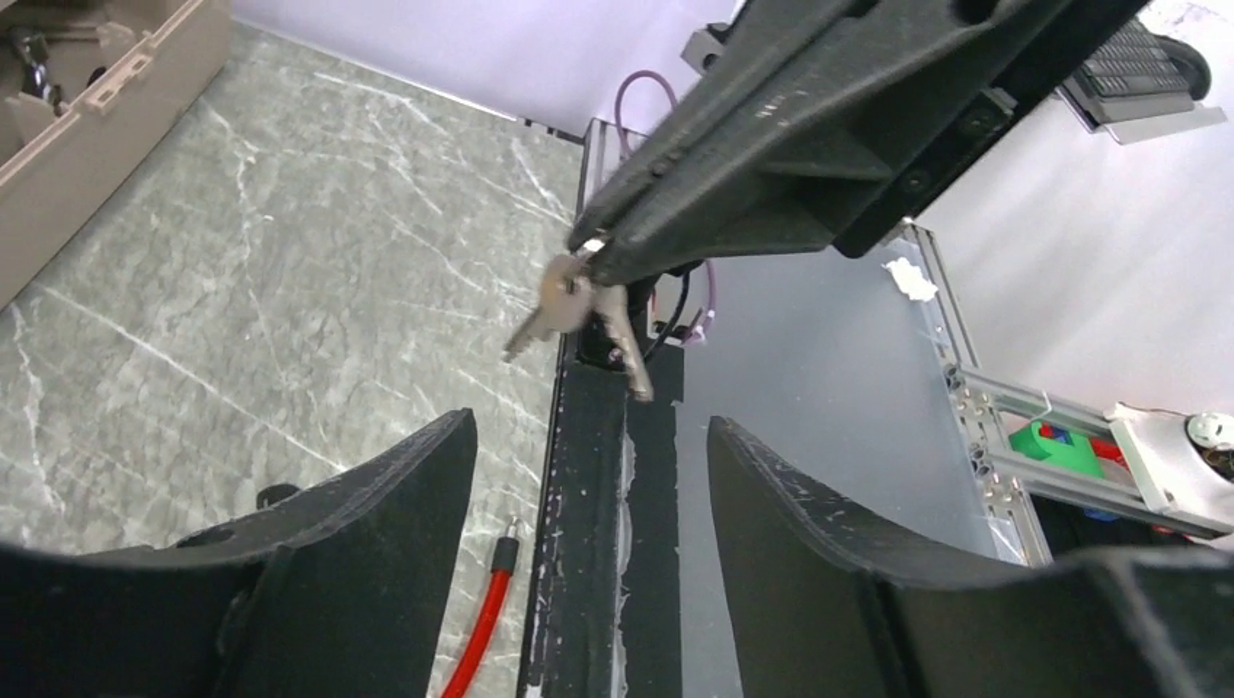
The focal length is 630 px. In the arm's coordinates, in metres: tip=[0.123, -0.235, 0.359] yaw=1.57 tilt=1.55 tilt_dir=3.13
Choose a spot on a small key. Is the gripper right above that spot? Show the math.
Small key: at (559, 316)
Where the gripper would land: (421, 683)
Error right in the picture ≈ -0.018 m, ignoring height (the point only appears right of the landing spot because of the viewpoint)
Error up in the picture ≈ 0.001 m
Picture right, in the arm's axes = (cos(yaw), sin(yaw)) = (cos(1.57), sin(1.57)) = (0.001, 1.000)
Picture up, in the arm's axes = (-sin(yaw), cos(yaw)) = (-1.000, 0.001)
Move = error right × picture right + error up × picture up = -0.018 × (0.001, 1.000) + 0.001 × (-1.000, 0.001) = (-0.001, -0.018) m
Goal = tip + move = (0.123, -0.235) + (-0.001, -0.018) = (0.122, -0.253) m
Length of the move = √((-0.001)² + (-0.018)²) = 0.018 m
Lined up (within 0.02 m)? 0.018 < 0.02, so yes
